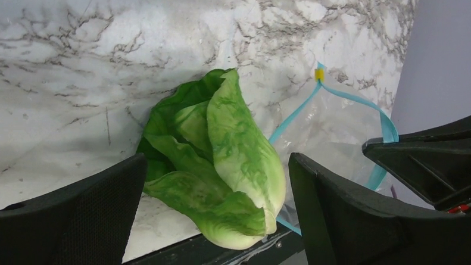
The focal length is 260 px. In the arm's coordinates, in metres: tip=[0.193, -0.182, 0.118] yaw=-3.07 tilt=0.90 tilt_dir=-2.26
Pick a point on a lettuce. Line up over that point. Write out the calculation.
Lettuce: pixel (220, 158)
Going straight down, the gripper lands at: (155, 128)
Gap right in the picture ≈ 0.016 m
Gap up in the picture ≈ -0.010 m
Picture right, in the arm's axes = (cos(yaw), sin(yaw)) = (cos(-3.07), sin(-3.07)) = (-0.997, -0.072)
Picture up, in the arm's axes = (-sin(yaw), cos(yaw)) = (0.072, -0.997)
Move = gap right · picture right + gap up · picture up = 0.016 · (-0.997, -0.072) + (-0.010) · (0.072, -0.997) = (-0.017, 0.009) m
Goal = tip + move = (0.193, -0.182) + (-0.017, 0.009) = (0.176, -0.173) m
Length of the move = √((-0.017)² + 0.009²) = 0.019 m
Lined up before moving (within 0.02 m)? 0.019 < 0.02, so yes
